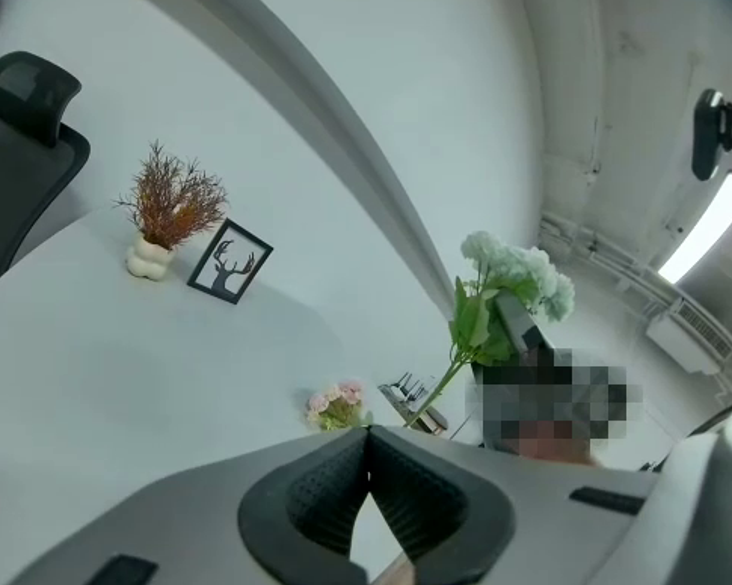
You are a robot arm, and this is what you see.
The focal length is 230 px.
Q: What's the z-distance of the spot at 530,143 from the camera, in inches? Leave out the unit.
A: 55.6
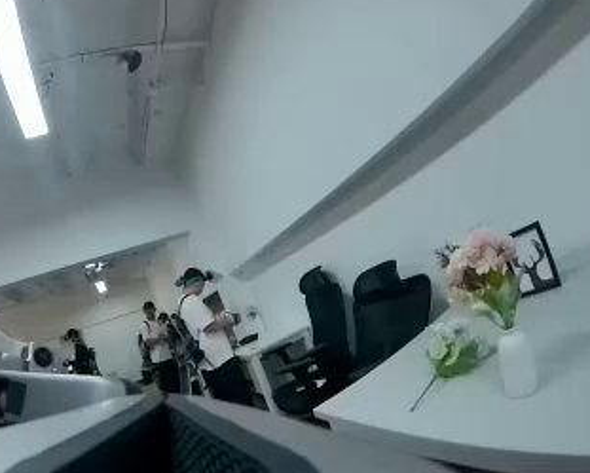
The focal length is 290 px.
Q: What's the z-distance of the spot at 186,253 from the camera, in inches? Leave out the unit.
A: 135.8
